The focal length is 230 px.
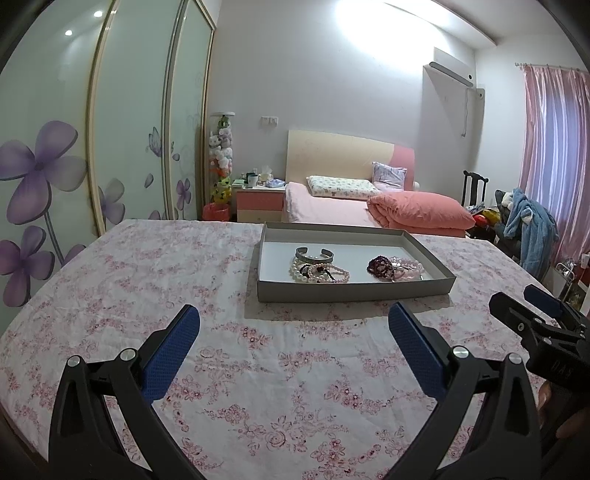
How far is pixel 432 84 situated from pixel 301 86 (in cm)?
168.9

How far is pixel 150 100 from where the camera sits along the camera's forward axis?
0.98 m

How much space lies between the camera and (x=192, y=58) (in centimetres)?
133.6

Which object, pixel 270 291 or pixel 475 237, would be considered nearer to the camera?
pixel 270 291

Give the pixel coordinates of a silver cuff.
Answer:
[314, 255]

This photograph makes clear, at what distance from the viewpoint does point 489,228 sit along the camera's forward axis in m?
1.78

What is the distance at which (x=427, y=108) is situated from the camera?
6.847 ft

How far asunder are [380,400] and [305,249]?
29.5cm

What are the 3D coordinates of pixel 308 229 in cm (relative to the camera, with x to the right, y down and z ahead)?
(3.0, -2.1, 47.3)

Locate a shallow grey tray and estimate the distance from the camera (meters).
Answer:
(353, 290), 0.292 meters

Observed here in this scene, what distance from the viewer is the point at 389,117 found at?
2133mm

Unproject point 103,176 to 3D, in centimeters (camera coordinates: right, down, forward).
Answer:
(-86.1, -28.7, 72.9)

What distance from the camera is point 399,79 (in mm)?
1936

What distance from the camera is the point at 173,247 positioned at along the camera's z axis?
0.40 m

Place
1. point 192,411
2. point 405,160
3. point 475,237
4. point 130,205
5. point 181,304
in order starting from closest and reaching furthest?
point 192,411, point 181,304, point 130,205, point 475,237, point 405,160

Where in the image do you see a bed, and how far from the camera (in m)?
(332, 210), 1.672 m

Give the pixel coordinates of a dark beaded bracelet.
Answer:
[380,266]

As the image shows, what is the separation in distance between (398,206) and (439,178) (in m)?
1.84

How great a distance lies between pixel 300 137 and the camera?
6.981 feet

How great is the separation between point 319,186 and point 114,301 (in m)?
1.86

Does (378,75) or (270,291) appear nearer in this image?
(270,291)
